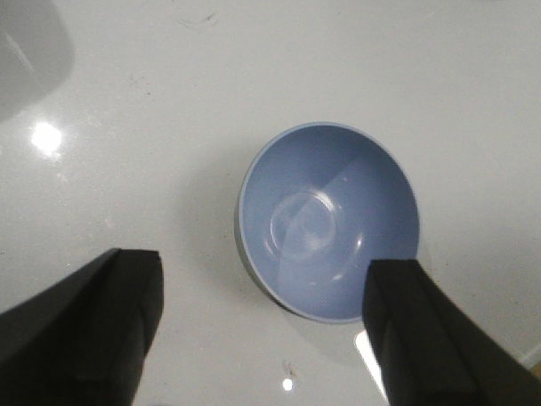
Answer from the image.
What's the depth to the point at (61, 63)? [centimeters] The point at (61, 63) sits 36.6 centimeters from the camera.
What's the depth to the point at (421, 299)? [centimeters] The point at (421, 299) sits 9.5 centimeters from the camera.
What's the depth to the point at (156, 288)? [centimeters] The point at (156, 288) sits 10.8 centimeters from the camera.
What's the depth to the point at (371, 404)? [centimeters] The point at (371, 404) sits 33.5 centimeters from the camera.
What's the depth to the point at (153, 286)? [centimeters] The point at (153, 286) sits 10.5 centimeters from the camera.
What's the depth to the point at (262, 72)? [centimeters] The point at (262, 72) sits 38.5 centimeters from the camera.
